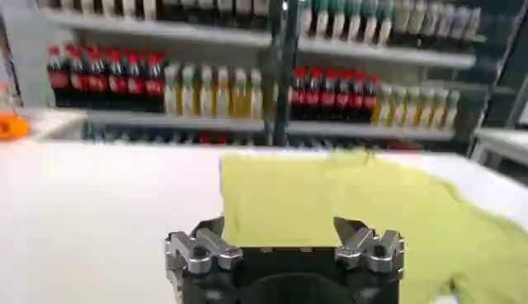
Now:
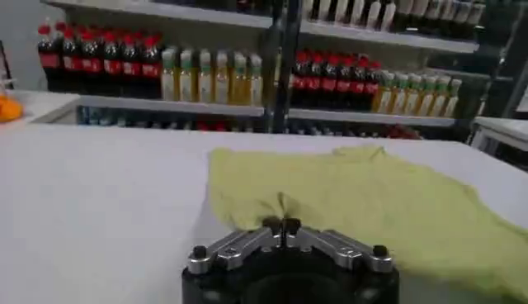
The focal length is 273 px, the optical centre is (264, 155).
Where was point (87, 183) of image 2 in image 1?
[87, 197]
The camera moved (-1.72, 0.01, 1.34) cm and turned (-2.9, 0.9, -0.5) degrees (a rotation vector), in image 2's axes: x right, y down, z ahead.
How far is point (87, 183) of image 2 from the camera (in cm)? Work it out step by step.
In image 1: (87, 197)
Lens distortion: small
Corrected for the turn = (87, 197) rotated by (2.9, -0.9, 0.5) degrees = (82, 182)
Shift in x = 82 - 87 = -5 px, too small to triangulate
Estimated depth ≈ 42.7 cm
